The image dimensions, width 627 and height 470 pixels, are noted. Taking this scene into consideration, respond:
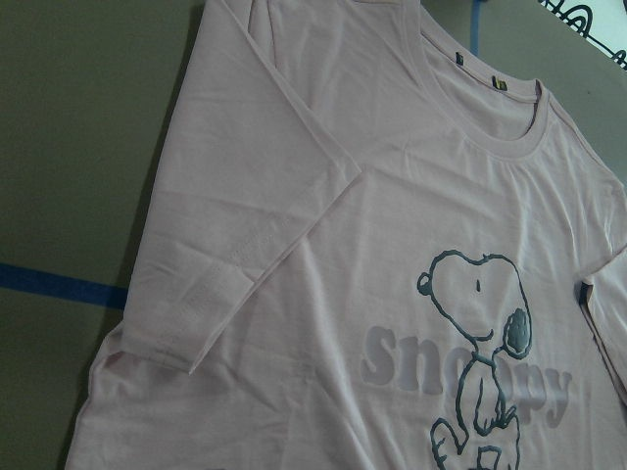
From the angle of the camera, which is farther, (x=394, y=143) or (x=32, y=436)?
(x=394, y=143)

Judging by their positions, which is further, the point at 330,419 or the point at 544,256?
the point at 544,256

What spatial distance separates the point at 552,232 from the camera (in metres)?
0.408

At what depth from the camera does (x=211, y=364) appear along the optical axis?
0.230 metres

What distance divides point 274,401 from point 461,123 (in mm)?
268

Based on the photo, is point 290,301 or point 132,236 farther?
point 290,301

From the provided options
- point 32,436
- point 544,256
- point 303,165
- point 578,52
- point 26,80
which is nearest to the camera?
point 32,436

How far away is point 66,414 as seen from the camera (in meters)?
0.195

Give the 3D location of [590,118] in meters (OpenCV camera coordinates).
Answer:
(0.302, -0.130, 0.497)

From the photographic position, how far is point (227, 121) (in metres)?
0.267

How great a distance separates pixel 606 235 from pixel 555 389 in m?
0.183

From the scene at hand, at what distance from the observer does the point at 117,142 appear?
9.16 inches

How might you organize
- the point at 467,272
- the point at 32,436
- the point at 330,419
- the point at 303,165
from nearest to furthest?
the point at 32,436, the point at 330,419, the point at 303,165, the point at 467,272

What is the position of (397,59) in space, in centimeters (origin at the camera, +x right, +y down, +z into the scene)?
(6.5, -13.9, 35.6)

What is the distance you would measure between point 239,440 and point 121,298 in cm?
9.1

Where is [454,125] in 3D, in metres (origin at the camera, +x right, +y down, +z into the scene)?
(0.114, -0.091, 0.372)

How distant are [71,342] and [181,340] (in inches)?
1.91

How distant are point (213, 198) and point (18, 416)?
0.437 ft

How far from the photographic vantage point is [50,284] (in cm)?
20.3

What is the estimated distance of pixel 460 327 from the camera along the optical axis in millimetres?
324

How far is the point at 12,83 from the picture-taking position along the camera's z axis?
0.702 feet

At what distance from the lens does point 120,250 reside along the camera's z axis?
0.221m

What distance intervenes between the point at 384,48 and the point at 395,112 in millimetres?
53
